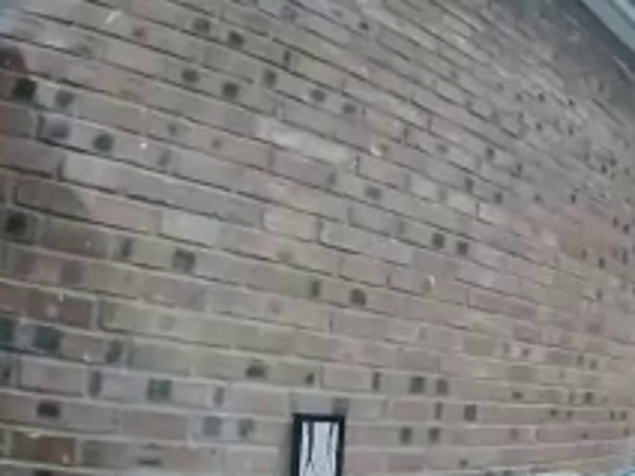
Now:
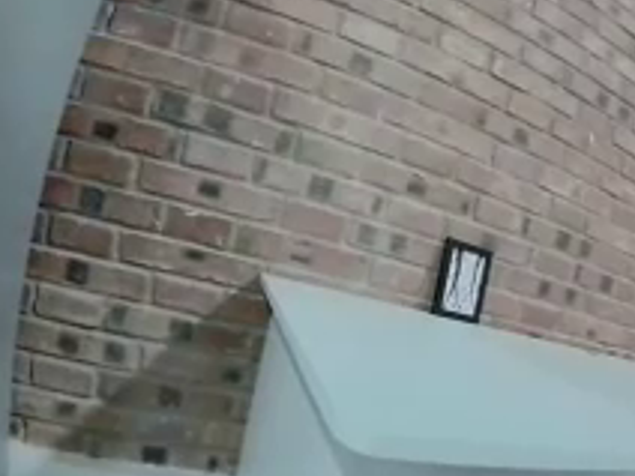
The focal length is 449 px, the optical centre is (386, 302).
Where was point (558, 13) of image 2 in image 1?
[383, 166]
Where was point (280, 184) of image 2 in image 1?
[117, 393]
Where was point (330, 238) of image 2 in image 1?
[177, 437]
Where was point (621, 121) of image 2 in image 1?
[461, 255]
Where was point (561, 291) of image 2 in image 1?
[424, 432]
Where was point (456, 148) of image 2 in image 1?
[292, 323]
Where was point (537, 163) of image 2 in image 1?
[378, 318]
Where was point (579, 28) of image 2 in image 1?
[407, 176]
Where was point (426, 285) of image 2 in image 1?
[281, 463]
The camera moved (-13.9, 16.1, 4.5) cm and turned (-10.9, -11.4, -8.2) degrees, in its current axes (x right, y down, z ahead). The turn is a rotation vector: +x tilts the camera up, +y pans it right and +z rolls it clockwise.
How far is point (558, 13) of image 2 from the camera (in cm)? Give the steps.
In image 1: (383, 166)
Lens distortion: too large to triangulate
Estimated depth ≈ 87.2 cm
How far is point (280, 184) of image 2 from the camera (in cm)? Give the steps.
In image 1: (117, 393)
Lens distortion: too large to triangulate
Estimated depth ≈ 74.4 cm
